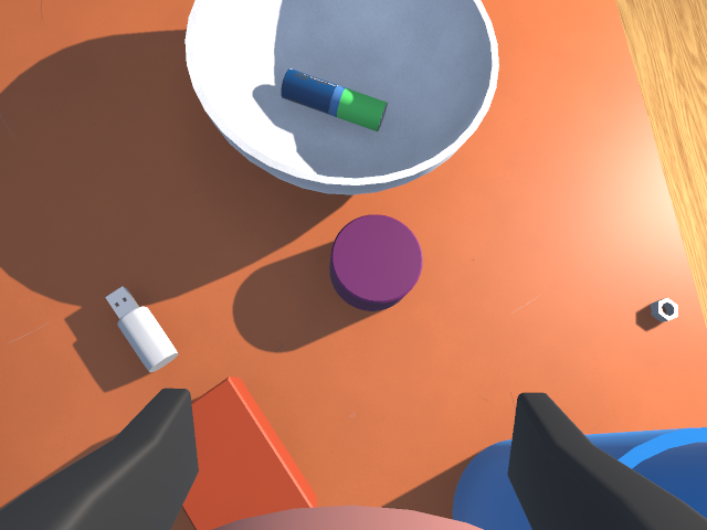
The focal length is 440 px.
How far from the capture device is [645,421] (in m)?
0.199

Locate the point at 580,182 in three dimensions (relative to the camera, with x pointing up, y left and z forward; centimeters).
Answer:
(4.2, -11.7, 22.8)

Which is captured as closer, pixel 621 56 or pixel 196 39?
pixel 196 39

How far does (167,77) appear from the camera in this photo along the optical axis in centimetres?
22.5

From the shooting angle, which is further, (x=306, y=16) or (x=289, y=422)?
(x=306, y=16)

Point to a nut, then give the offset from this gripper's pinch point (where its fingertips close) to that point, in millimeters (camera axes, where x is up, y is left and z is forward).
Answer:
(668,307), offset (17, -150, 114)

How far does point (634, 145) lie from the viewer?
23.7cm

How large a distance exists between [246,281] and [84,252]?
73mm

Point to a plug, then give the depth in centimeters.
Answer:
(141,330), 18.1 centimeters

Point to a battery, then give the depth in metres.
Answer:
(333, 99), 0.209 metres

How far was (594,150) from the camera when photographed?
234 mm

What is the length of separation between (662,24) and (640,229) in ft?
4.379

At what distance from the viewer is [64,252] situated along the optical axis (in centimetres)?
19.7

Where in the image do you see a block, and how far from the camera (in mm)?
[240,462], 156 mm

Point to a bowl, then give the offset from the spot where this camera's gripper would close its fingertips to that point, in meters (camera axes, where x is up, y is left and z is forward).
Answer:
(354, 51), offset (0.149, 0.000, 0.135)

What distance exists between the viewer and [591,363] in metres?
0.204

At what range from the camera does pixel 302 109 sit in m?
0.222

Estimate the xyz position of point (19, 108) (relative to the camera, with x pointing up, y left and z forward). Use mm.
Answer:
(75, 160, 214)

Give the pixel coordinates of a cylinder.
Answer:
(375, 262)

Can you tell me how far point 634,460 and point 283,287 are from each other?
5.66 inches

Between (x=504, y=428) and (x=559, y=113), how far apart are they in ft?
0.544

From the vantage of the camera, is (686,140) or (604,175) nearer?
(604,175)

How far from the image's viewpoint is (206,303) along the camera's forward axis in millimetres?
196
